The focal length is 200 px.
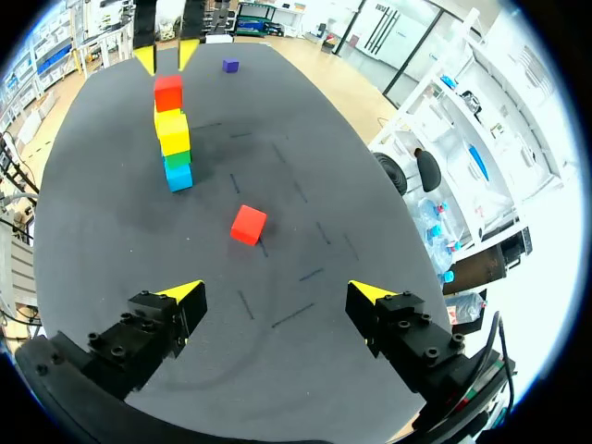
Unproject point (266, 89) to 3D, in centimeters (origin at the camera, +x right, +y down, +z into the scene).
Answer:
(-3.7, -28.3, 37.2)

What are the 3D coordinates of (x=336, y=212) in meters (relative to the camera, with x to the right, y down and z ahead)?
(0.077, -0.005, 0.279)

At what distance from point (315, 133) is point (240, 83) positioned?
211 millimetres

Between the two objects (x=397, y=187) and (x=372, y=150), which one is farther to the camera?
(x=372, y=150)

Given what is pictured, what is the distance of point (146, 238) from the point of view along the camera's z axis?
18.8 cm

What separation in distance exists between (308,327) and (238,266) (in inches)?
4.31

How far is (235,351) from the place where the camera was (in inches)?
6.62

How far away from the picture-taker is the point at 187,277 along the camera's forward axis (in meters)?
0.187

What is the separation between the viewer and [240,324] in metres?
0.184

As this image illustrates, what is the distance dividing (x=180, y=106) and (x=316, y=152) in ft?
0.746

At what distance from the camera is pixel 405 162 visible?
3.964 ft

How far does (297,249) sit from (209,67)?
1.603ft

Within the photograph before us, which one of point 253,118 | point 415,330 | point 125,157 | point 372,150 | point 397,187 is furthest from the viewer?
point 372,150

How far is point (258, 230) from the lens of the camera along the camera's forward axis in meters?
0.204

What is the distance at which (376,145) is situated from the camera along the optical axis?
1404 millimetres

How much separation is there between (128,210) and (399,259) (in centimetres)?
40.8

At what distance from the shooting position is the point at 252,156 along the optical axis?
278mm

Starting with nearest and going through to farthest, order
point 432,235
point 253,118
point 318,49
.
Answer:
point 253,118 → point 432,235 → point 318,49

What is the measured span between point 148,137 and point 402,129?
1630 mm

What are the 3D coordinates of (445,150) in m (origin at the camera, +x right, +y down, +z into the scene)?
(1.225, -0.495, 1.039)

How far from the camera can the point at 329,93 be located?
1837mm

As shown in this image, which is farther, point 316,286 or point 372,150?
point 372,150

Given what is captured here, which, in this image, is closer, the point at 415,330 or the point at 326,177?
the point at 415,330
